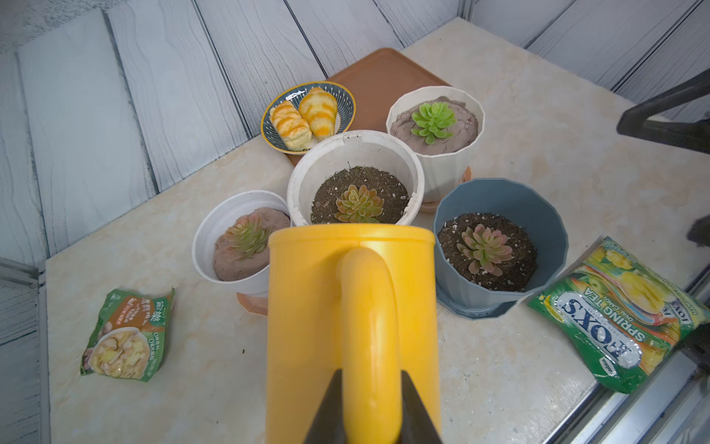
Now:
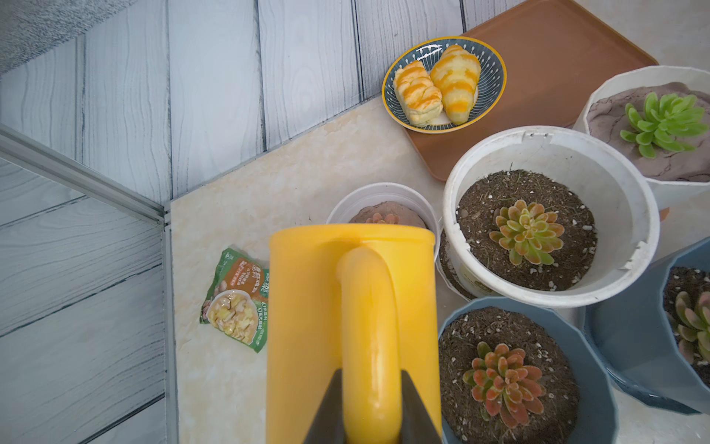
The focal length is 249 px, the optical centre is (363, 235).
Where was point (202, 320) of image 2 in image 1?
[84, 371]
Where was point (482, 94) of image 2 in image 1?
[343, 121]
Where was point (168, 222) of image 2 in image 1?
[43, 282]
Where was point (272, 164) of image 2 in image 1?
[164, 203]
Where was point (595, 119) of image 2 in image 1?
[402, 125]
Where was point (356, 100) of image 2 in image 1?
[244, 138]
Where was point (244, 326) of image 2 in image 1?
[134, 362]
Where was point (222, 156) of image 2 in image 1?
[107, 203]
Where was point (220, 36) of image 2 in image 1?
[85, 89]
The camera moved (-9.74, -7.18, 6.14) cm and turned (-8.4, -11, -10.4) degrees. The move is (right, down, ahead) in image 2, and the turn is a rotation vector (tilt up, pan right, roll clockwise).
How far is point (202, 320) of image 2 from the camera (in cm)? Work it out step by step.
Same point in image 1: (84, 371)
Lens distortion: small, but non-square pixels can throw off triangulation
Estimated depth ≈ 40.8 cm
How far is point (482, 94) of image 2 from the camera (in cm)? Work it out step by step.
Same point in image 1: (343, 121)
Lens distortion: small, but non-square pixels can throw off triangulation
Estimated depth ≈ 41.7 cm
